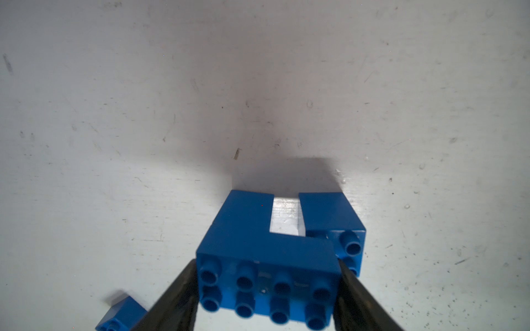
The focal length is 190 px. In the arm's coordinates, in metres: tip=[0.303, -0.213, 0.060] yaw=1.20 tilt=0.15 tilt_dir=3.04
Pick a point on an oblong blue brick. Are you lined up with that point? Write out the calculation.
Oblong blue brick: at (267, 275)
Going straight down, the gripper lands at: (263, 266)
Offset right in the image: about 0.001 m
Offset up in the image: about 0.010 m (as if seen from straight overhead; perspective puts the point's pixel below the landing spot)
Image right, in the arm's axes = (cos(yaw), sin(yaw)) = (cos(1.20), sin(1.20)) = (0.362, 0.932)
Image up, in the arm's axes = (-sin(yaw), cos(yaw)) = (-0.932, 0.362)
Move = offset right * image right + offset up * image up = 0.001 * (0.362, 0.932) + 0.010 * (-0.932, 0.362) = (-0.009, 0.005) m
Target = tip + move = (0.303, -0.213) + (-0.009, 0.005) = (0.294, -0.208) m
Distance to move = sqrt((-0.009)^2 + 0.005^2) = 0.010 m
Lined up (within 0.02 m)? 0.010 < 0.02, so yes
